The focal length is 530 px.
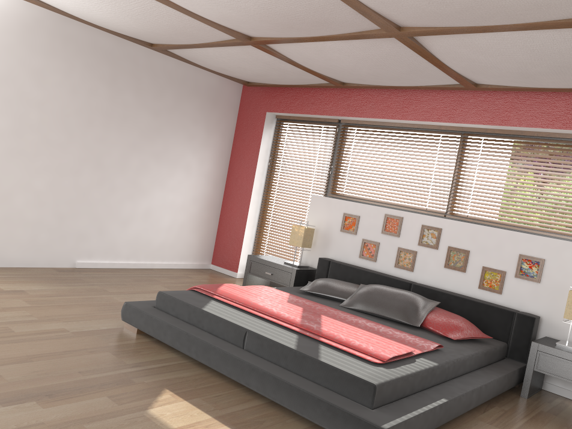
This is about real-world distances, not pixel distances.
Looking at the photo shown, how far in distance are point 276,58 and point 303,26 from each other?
1214 millimetres

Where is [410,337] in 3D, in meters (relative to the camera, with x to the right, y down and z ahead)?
(0.85, 0.85, 3.66)

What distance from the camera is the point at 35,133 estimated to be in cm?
501

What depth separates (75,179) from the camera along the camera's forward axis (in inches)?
212

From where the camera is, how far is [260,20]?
373 centimetres

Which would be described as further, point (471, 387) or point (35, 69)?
point (35, 69)

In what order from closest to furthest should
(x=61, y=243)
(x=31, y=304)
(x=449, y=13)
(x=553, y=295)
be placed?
(x=449, y=13), (x=31, y=304), (x=553, y=295), (x=61, y=243)

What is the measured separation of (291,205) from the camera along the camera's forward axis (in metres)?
6.46

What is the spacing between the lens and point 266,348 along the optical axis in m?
3.15

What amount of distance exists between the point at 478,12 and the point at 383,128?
281 cm

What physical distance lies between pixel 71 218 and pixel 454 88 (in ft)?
12.9

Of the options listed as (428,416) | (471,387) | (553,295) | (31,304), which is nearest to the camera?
(428,416)

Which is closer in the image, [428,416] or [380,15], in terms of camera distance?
[428,416]

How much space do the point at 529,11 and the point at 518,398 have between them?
269cm

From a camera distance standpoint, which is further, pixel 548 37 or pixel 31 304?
pixel 31 304

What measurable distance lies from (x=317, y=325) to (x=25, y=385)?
1.73 m

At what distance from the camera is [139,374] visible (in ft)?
10.0

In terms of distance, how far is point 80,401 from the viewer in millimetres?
2582

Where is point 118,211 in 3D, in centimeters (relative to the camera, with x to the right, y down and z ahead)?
(-184, -4, 582)

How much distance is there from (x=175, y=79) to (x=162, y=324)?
345 centimetres

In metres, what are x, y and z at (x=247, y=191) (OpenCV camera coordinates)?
(-0.48, -0.29, 6.69)

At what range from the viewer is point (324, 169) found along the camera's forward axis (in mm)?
6190

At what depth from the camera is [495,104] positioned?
4.81 m
